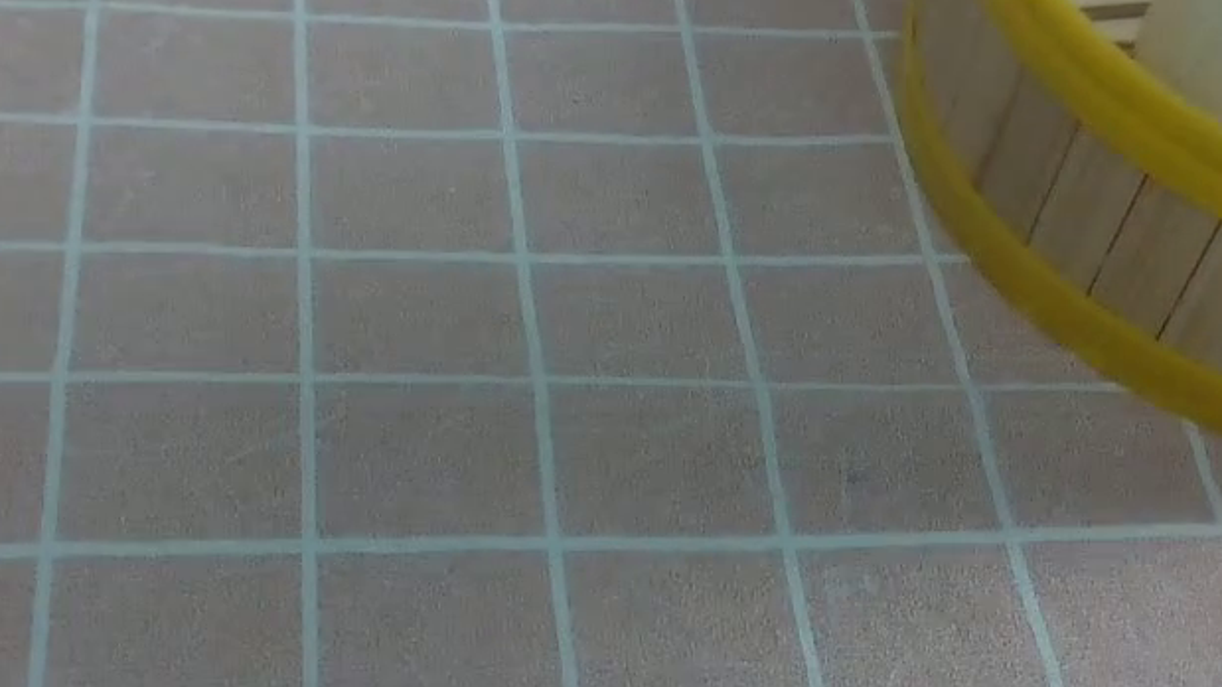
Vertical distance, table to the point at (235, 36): 0 inches
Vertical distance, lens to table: 11 inches
